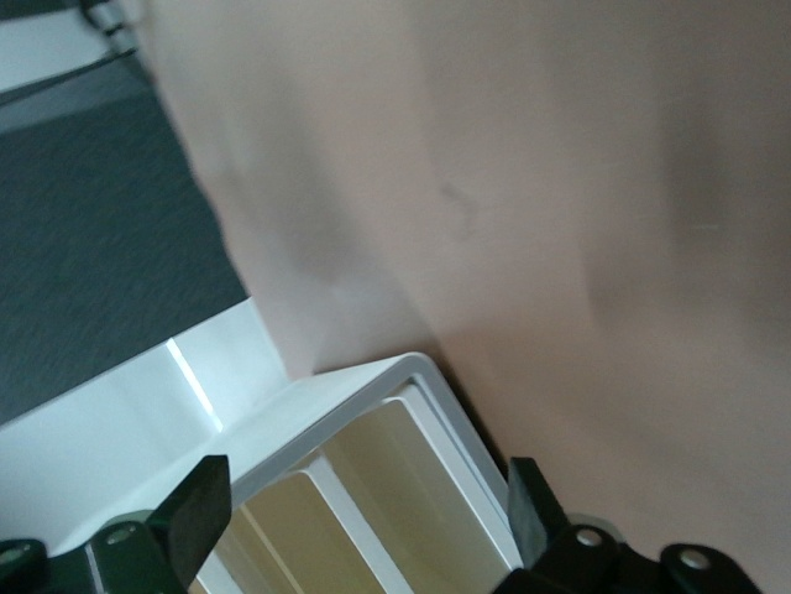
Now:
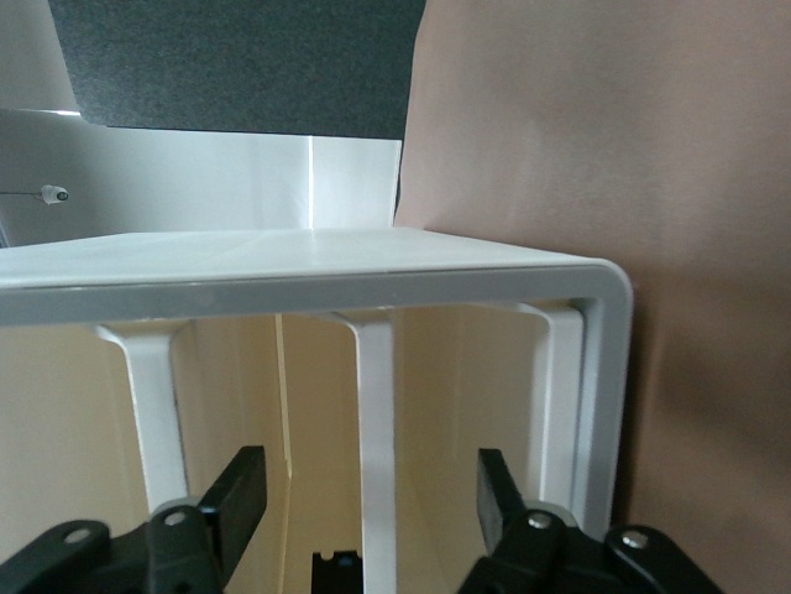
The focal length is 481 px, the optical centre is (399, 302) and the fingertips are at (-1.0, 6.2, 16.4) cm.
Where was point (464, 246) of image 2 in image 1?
[340, 382]
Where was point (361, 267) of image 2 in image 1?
[289, 438]
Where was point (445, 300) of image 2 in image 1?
[343, 424]
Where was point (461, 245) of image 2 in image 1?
[338, 382]
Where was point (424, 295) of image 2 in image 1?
[330, 428]
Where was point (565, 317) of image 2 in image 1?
[408, 391]
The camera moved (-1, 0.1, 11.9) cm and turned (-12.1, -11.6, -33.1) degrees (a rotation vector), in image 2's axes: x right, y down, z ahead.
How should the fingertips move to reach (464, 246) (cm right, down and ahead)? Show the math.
Same point in image 1: (340, 382)
Lens distortion: small
Without the rotation = (340, 382) rotated by (12.1, 11.6, 33.1) degrees = (428, 268)
Disparity in x = 428 − 464 = -36 px
Pixels from centre = 428 − 399 = 29 px
Depth = (focal length × move right − pixels from centre × move ahead) / disparity = (481 × (-1) − 29 × 11.9) / (-36) = (-481 − 345.1) / (-36) = -826.1 / (-36) = 22.9 cm
Right of the camera = (x − centre x) × depth / focal length = (464 − 399) × 22.9 / 481 = 3.1 cm
Down from the camera = (y − centre y) × depth / focal length = (246 − 302) × 22.9 / 481 = -2.7 cm
Offset = (right, down, depth) − fingertips = (3.1, -2.7, 22.9) − (-1.0, 6.2, 16.4) = (4.1, -8.9, 6.5) cm
Between the fingers? no
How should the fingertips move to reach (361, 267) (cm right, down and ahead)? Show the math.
Same point in image 1: (289, 438)
Lens distortion: small
Without the rotation = (289, 438) rotated by (12.1, 11.6, 33.1) degrees = (360, 285)
Disparity in y = 285 − 267 = 18 px
Pixels from centre = 285 − 302 = -17 px
Depth = (focal length × move down − pixels from centre × move ahead) / disparity = (481 × 0.1 − (-17) × 11.9) / 18 = (48.1 − (-202.3)) / 18 = 250.4 / 18 = 13.9 cm
Right of the camera = (x − centre x) × depth / focal length = (361 − 399) × 13.9 / 481 = -1.1 cm
Down from the camera = (y − centre y) × depth / focal length = (267 − 302) × 13.9 / 481 = -1.0 cm
Offset = (right, down, depth) − fingertips = (-1.1, -1.0, 13.9) − (-1.0, 6.2, 16.4) = (-0.1, -7.2, -2.5) cm
Between the fingers? no
